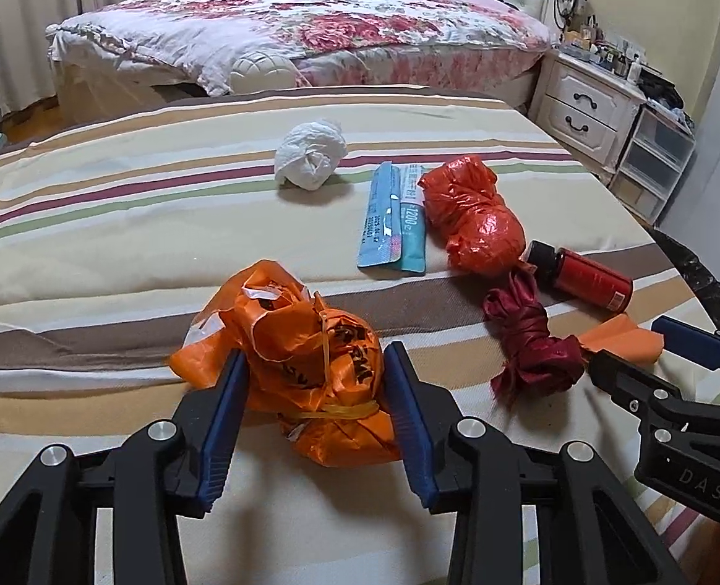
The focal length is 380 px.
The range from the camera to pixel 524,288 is 17 cm.
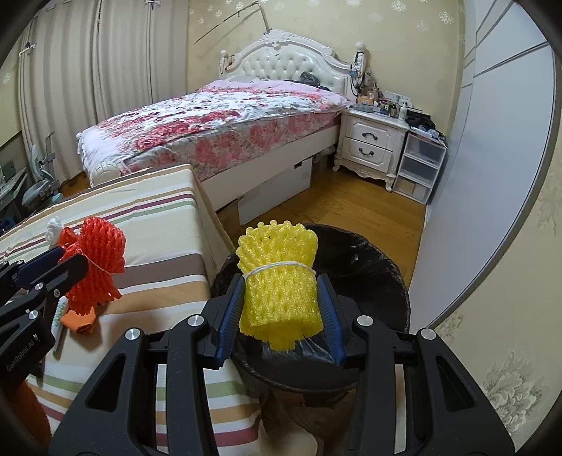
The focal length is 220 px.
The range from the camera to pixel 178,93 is 245 cm.
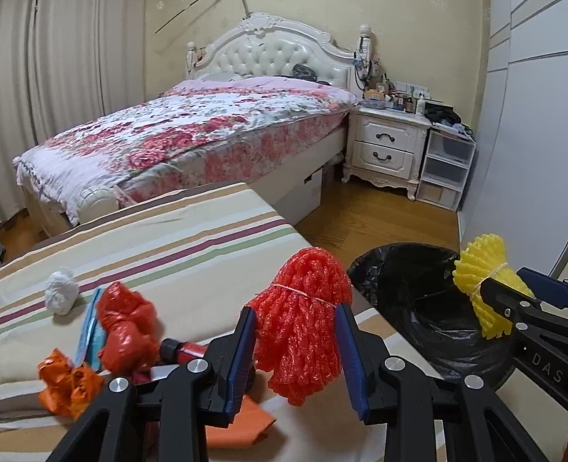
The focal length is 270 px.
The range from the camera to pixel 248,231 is 31 cm.
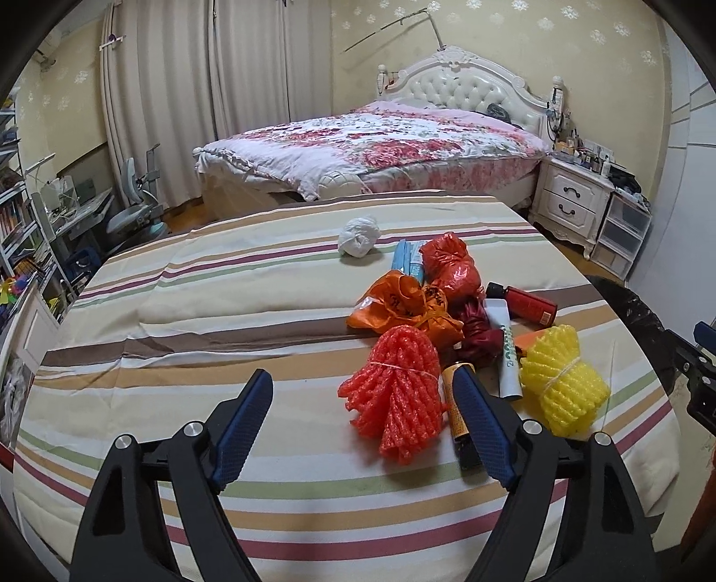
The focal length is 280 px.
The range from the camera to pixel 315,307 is 25 cm.
